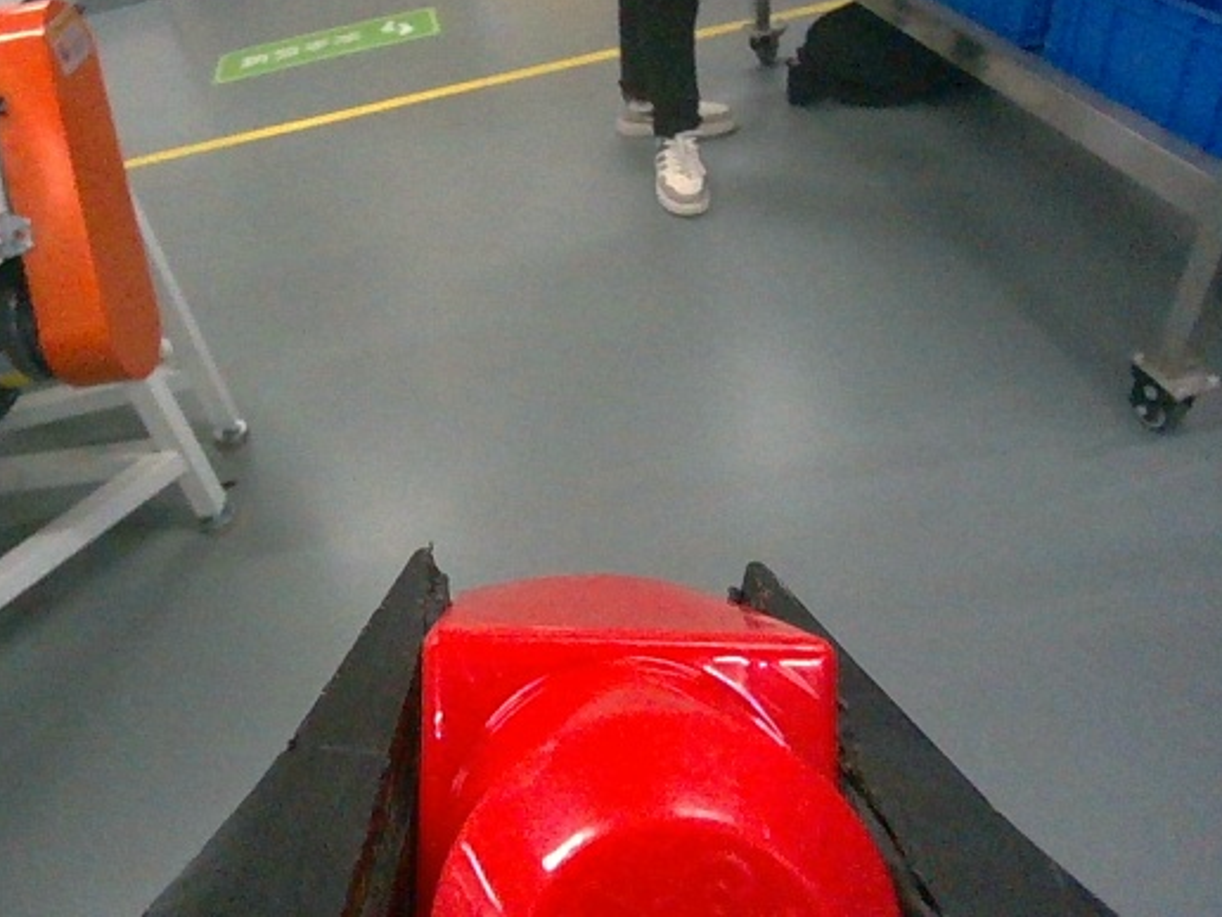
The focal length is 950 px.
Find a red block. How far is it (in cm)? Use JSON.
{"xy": [631, 733], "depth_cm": 6.4}
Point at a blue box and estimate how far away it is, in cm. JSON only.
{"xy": [1145, 27], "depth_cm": 126.6}
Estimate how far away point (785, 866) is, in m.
0.057
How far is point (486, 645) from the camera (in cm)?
7.4
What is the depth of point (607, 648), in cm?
7.2
